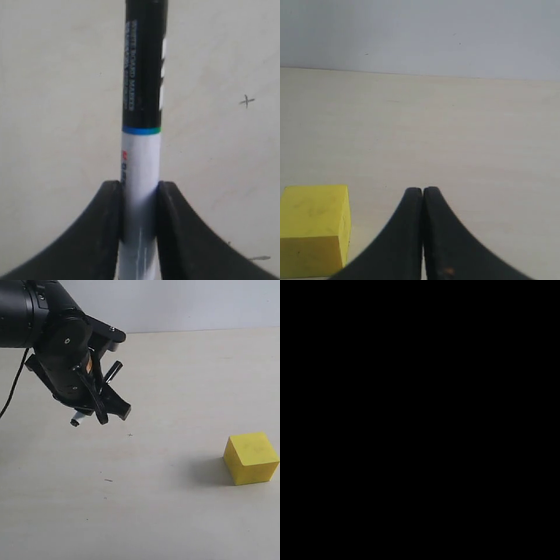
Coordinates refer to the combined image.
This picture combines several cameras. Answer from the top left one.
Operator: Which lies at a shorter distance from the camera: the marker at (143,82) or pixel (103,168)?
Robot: The marker at (143,82) is closer to the camera.
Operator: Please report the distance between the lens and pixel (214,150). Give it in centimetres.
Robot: 21 cm or so.
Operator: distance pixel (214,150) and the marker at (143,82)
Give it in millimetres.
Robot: It comes to 124 mm.
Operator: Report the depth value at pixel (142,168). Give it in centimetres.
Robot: Close to 11 cm.
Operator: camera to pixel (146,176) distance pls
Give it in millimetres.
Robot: Maybe 107 mm.
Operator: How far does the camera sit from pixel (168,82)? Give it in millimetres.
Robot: That's 213 mm.
